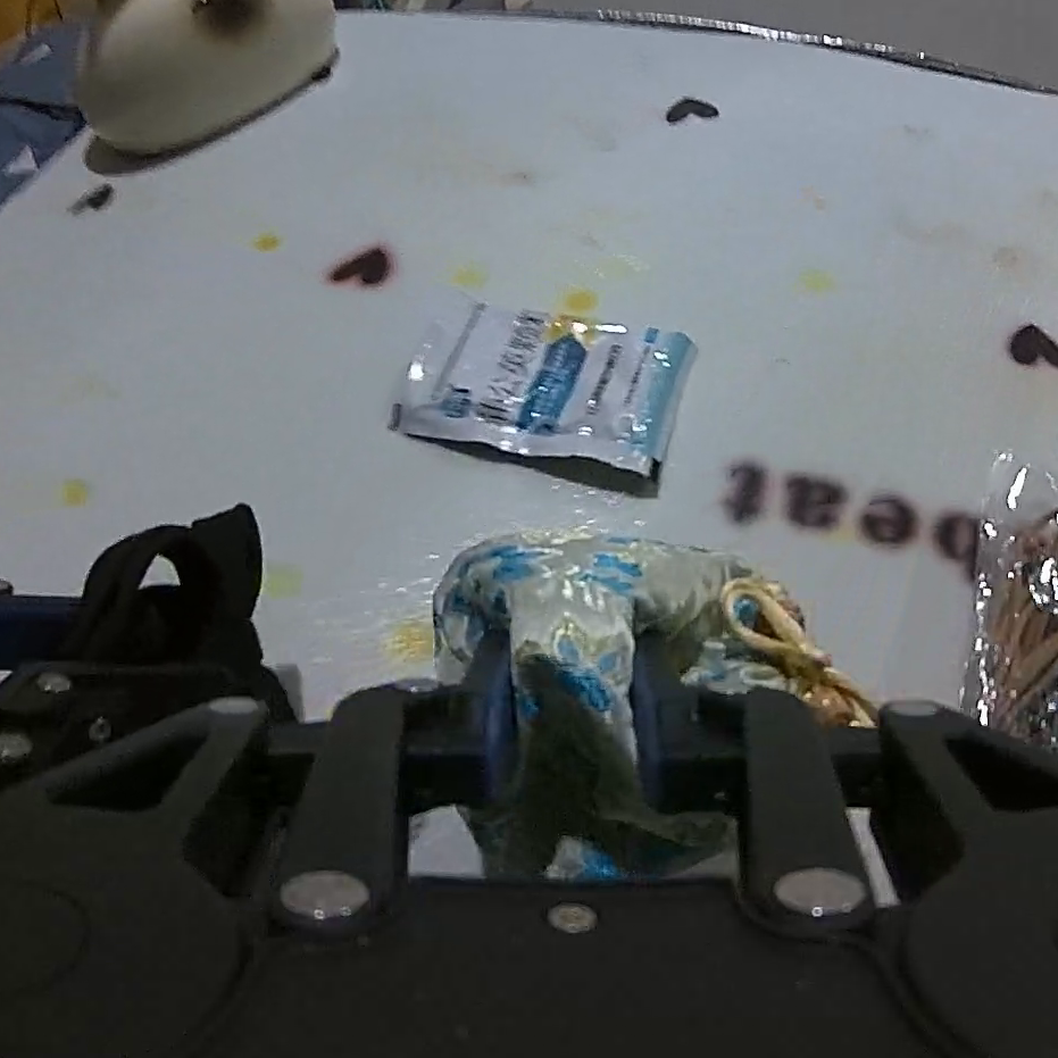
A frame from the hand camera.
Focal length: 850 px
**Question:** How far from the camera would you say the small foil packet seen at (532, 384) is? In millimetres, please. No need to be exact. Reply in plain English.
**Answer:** From the lens, the small foil packet seen at (532, 384) is about 306 millimetres away.

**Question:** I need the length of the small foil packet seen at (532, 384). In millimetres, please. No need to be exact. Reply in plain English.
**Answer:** Tip to tip, the small foil packet seen at (532, 384) measures about 105 millimetres.

